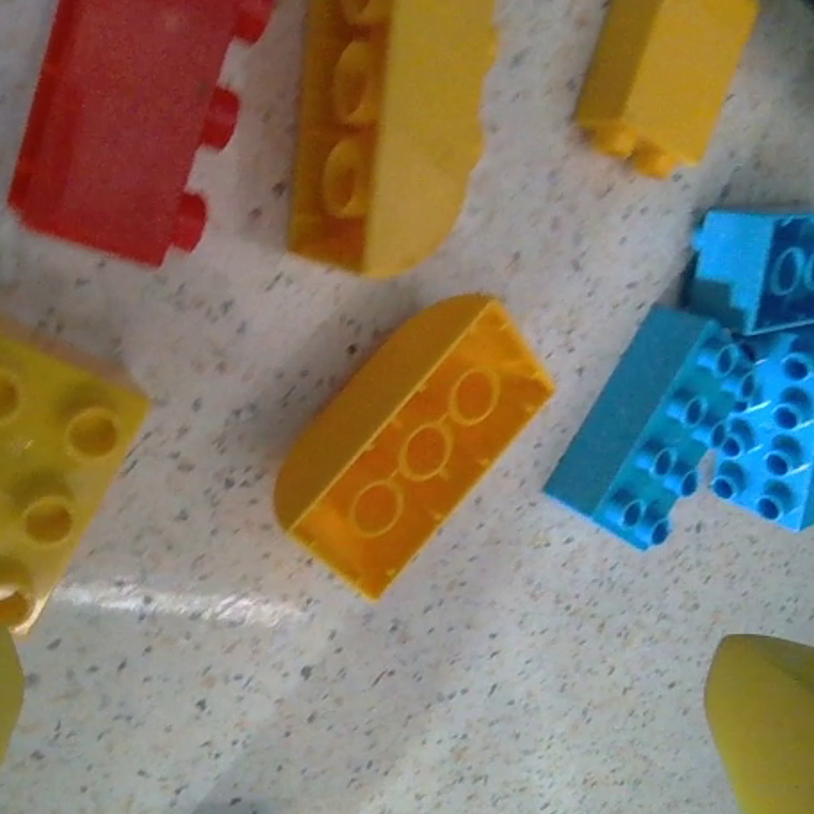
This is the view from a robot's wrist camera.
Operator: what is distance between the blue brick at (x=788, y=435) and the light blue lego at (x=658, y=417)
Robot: 0.061m
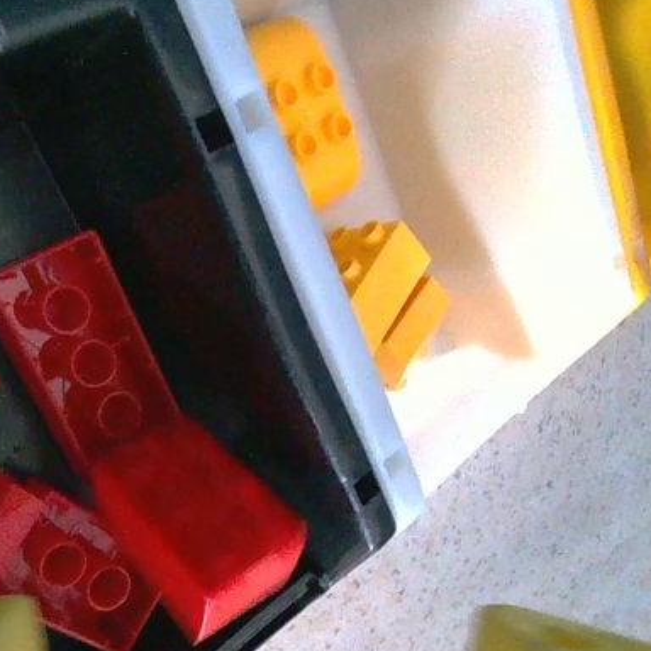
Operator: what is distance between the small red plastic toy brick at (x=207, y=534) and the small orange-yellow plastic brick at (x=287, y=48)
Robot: 0.149m
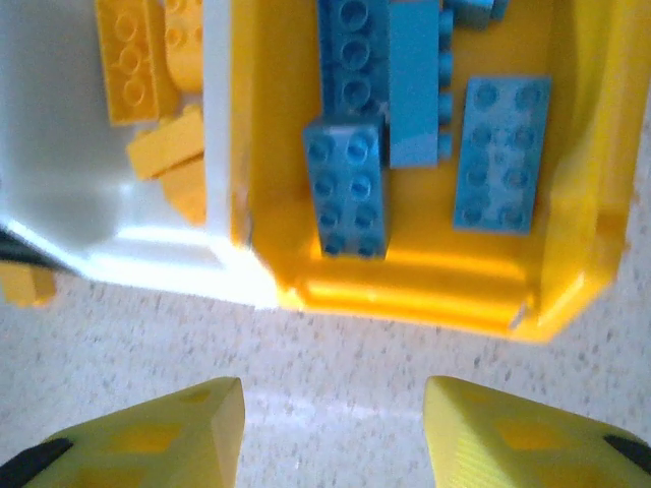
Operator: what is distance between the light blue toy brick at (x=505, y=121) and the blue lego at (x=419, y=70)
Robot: 0.042m
